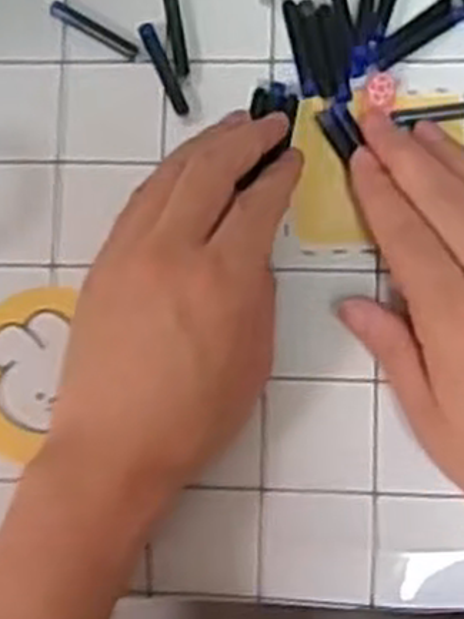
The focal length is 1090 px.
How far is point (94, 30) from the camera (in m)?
0.497
